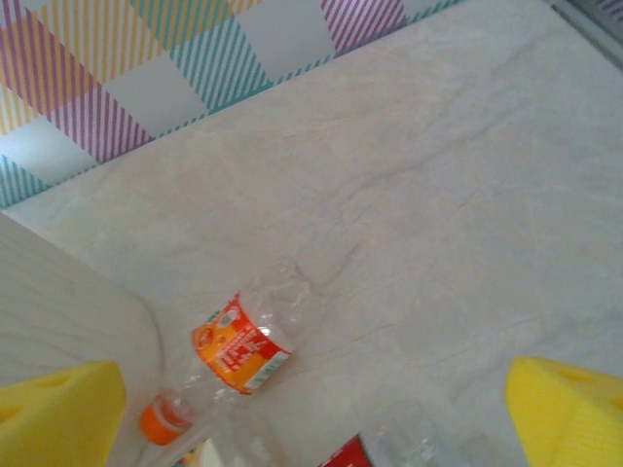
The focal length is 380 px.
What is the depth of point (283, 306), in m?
0.294
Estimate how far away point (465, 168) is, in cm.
30.6
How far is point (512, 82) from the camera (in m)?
0.332
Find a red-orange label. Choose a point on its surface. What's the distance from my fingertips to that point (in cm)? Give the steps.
Where the fingertips would meet: pixel (313, 379), depth ≈ 9.3 cm
Red-orange label: pixel (240, 355), depth ≈ 24.2 cm
Ahead = object depth - fingertip depth = 24.2 - 9.3 = 14.9 cm
Right of the fingertips ≈ -4.3 cm
Down from the fingertips ≈ 4.2 cm
Distance = √(ahead² + right² + down²) = √(14.9² + (-4.3)² + 4.2²) = 16.1 cm
